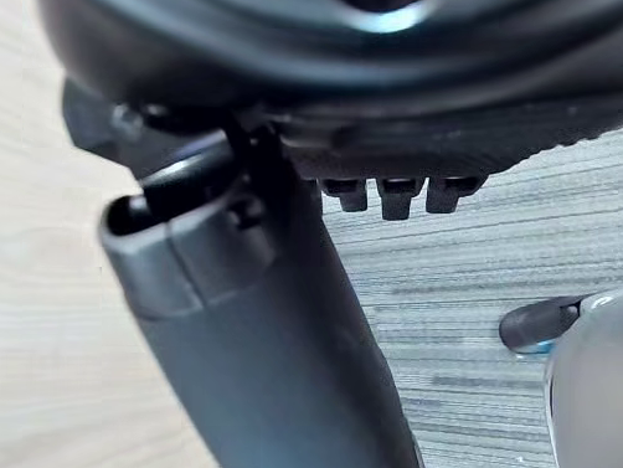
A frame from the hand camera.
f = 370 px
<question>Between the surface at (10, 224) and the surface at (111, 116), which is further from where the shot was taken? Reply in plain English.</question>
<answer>Of the two, the surface at (111, 116) and the surface at (10, 224), the farther is the surface at (10, 224).</answer>
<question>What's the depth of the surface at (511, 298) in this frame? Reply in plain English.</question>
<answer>In camera coordinates, the surface at (511, 298) has a depth of 53.8 cm.</answer>
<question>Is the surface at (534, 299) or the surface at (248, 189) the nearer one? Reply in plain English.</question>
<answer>Between the surface at (534, 299) and the surface at (248, 189), the one that comes first in depth is the surface at (248, 189).</answer>
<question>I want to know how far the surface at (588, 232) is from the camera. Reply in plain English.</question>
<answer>Seen from the camera, the surface at (588, 232) lies at a depth of 50.5 cm.</answer>
